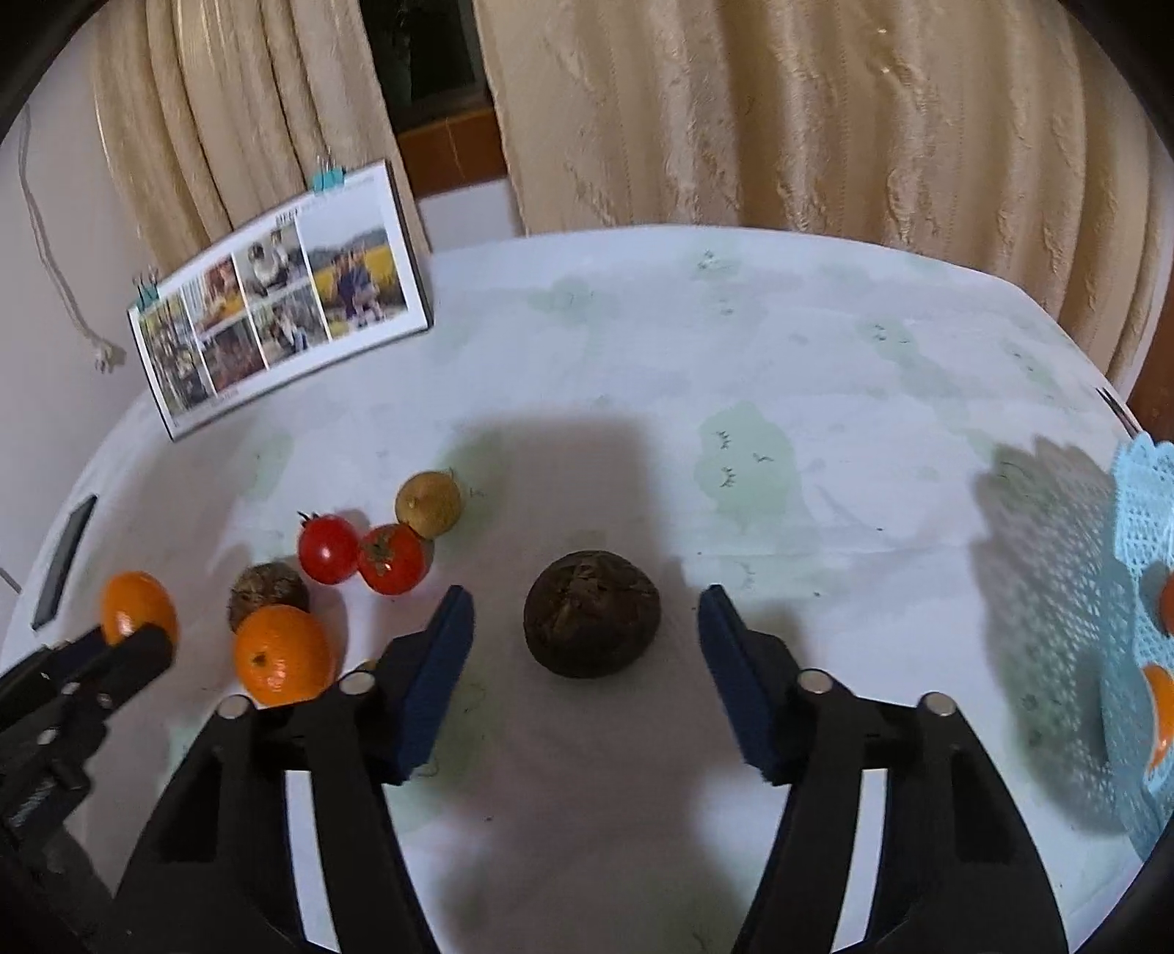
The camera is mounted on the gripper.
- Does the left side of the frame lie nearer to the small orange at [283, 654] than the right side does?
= yes
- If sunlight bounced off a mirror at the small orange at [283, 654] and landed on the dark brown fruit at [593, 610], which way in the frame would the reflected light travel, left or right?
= right
